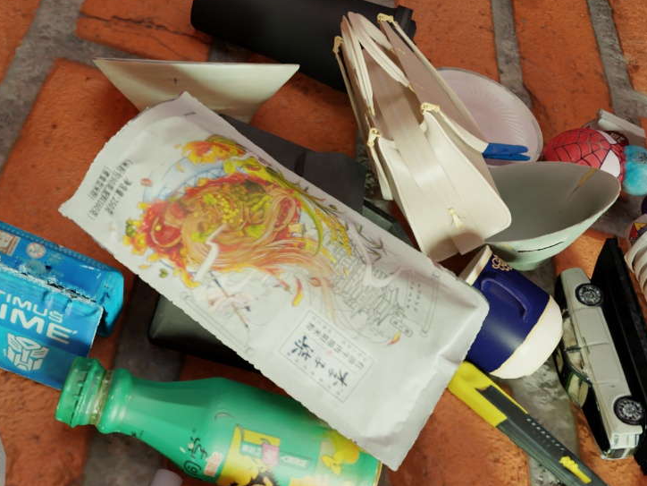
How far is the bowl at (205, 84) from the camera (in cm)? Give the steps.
Endpoints: (93, 61), (299, 68)
Physical size ≈ 17.9 cm
Size in pixels = √((299 − 93)² + (68 − 61)²) = 206 px
Focal length ≈ 820 px
Depth = focal length × physical size / size in pixels = 820 × 17.9 / 206 = 71.3 cm
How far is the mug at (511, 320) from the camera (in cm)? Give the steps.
Endpoints: (489, 247), (489, 374)
Physical size ≈ 10.2 cm
Size in pixels = 374 − 247 = 127 px
Depth = focal length × physical size / size in pixels = 820 × 10.2 / 127 = 65.9 cm
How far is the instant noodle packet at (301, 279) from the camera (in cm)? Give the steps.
Endpoints: (100, 149), (444, 391)
Physical size ≈ 27.8 cm
Size in pixels = √((444 − 100)² + (391 − 149)²) = 421 px
Depth = focal length × physical size / size in pixels = 820 × 27.8 / 421 = 54.1 cm
